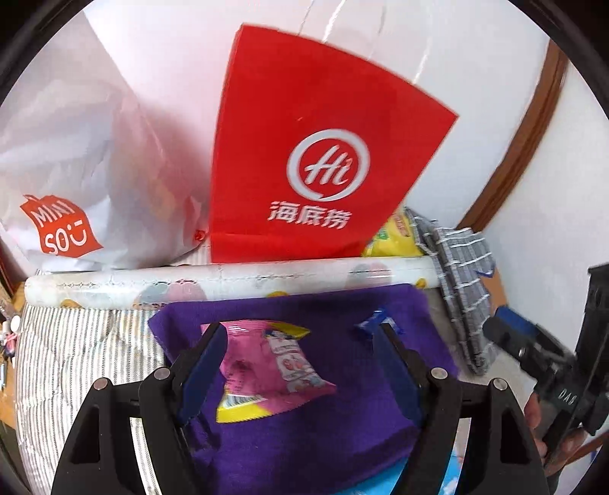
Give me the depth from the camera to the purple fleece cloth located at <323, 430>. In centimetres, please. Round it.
19 centimetres.
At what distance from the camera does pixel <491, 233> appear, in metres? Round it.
0.52 metres.
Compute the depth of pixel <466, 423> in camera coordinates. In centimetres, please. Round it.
23 centimetres.
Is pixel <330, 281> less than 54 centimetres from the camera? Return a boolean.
True
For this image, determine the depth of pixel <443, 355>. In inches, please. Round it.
10 inches.
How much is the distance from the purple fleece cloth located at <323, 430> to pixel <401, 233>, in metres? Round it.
0.34 metres.
